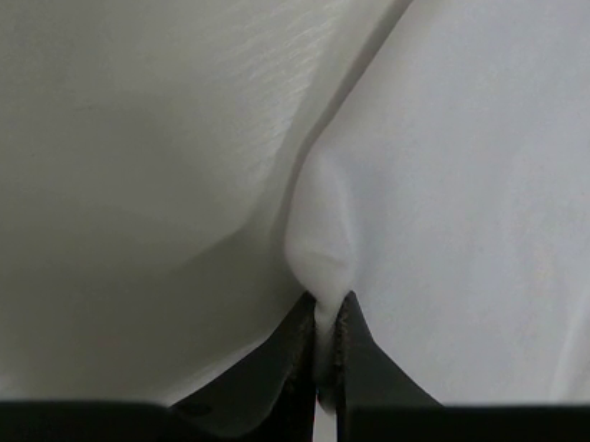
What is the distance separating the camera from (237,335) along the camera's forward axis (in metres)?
0.141

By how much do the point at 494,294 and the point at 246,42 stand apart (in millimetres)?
121

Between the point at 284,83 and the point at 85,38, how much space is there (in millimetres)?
41

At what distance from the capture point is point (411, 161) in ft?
0.481

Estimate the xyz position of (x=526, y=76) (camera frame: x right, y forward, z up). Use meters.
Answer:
(0.068, 0.160, 0.042)

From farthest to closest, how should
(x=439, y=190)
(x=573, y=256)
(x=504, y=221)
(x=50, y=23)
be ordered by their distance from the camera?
(x=573, y=256), (x=504, y=221), (x=439, y=190), (x=50, y=23)

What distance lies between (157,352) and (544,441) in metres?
0.112

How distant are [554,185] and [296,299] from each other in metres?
0.101

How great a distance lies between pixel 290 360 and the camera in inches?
3.78

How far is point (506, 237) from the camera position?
18.0 cm

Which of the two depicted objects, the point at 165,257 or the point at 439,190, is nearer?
the point at 165,257

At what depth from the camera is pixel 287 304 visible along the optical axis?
0.145 m

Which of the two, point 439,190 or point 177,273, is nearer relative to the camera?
point 177,273

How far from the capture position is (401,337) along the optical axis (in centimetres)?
17.0

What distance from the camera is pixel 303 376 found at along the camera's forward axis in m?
0.099

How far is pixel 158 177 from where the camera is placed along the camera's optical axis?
11.9 centimetres

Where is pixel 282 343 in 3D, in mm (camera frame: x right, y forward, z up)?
(-2, 105, -23)

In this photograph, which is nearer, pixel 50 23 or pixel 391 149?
pixel 50 23

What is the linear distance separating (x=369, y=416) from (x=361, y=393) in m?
0.049

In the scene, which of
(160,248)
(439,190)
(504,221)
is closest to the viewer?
(160,248)

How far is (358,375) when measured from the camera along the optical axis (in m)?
0.089

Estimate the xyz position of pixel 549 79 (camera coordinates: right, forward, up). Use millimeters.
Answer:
(77, 166, 43)

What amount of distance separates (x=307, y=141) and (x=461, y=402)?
12.4 cm
